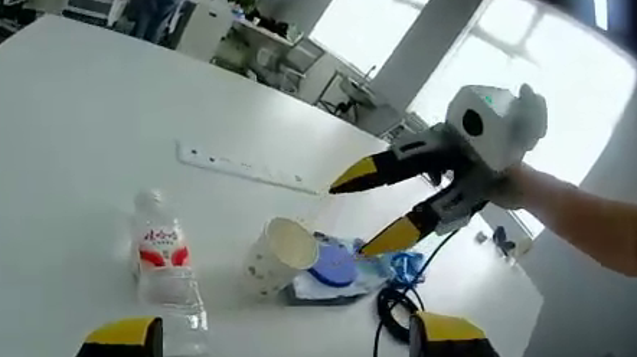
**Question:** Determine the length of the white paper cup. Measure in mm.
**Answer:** around 95 mm

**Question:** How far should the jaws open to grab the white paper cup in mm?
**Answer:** around 54 mm

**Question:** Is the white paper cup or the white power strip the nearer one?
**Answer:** the white paper cup

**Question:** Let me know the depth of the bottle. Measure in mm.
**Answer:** around 227 mm

